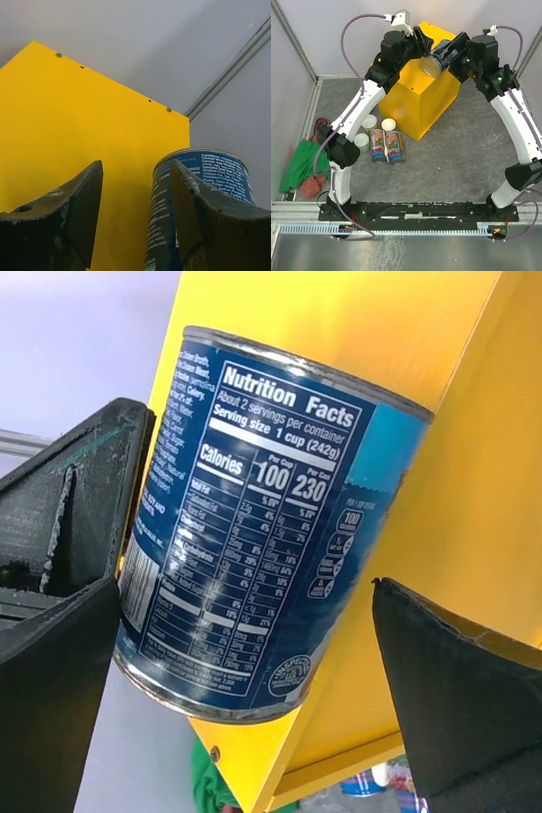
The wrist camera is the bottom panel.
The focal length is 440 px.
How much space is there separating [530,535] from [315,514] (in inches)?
8.87

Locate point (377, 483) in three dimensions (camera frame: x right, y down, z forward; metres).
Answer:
(0.029, -0.016, 0.123)

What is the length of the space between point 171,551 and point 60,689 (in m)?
0.045

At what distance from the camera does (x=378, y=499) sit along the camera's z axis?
0.126 m

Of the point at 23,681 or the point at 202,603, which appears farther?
the point at 202,603

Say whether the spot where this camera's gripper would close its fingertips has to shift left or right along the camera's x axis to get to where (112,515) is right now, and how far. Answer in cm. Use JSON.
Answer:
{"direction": "left", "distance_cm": 5.1}

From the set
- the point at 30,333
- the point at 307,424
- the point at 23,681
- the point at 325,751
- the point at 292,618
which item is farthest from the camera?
the point at 30,333

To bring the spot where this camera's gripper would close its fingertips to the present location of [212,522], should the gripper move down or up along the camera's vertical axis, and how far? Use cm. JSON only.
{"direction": "up", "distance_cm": 2.3}

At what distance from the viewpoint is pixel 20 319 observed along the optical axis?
1.531 ft

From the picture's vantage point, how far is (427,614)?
0.110 m

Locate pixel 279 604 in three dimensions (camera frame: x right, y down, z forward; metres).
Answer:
(0.002, 0.018, 0.126)

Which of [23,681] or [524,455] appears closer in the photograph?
[23,681]

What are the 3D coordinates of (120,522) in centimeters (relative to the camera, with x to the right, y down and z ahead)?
(-5.7, -0.7, 16.3)

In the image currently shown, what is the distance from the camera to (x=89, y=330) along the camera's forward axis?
0.492m

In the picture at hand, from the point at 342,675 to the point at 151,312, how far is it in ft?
1.426

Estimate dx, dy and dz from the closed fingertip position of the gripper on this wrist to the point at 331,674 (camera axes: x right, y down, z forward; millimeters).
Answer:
(38, 46, 62)

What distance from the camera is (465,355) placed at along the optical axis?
0.154 metres

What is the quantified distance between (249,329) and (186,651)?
18.5cm

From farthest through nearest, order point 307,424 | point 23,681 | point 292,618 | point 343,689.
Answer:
1. point 343,689
2. point 292,618
3. point 307,424
4. point 23,681

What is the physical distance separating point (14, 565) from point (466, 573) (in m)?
0.227

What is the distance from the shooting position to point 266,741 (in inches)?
8.37

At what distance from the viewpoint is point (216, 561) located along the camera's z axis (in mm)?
121

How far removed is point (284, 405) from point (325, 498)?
0.086ft

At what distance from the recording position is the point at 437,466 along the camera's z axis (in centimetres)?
18.9

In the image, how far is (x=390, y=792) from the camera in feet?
1.784

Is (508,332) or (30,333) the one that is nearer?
(508,332)

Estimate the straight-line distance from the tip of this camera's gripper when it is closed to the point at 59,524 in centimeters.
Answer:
7.4
